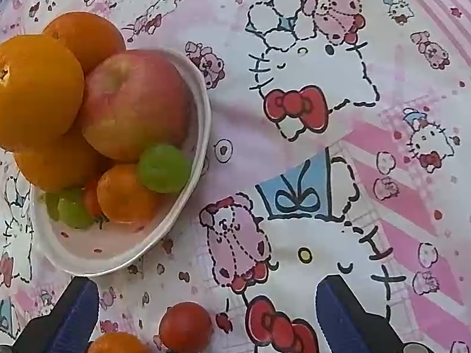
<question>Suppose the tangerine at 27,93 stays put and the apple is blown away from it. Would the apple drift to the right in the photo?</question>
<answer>Yes.</answer>
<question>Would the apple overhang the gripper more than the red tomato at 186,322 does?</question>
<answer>Yes.</answer>
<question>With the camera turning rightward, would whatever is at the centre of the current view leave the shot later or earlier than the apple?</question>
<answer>Later.</answer>
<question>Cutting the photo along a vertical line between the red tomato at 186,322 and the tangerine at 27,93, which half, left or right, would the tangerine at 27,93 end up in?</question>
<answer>Left.</answer>
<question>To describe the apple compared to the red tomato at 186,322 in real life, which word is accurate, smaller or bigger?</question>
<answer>Bigger.</answer>
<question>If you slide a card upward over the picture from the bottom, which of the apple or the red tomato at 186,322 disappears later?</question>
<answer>The apple.</answer>
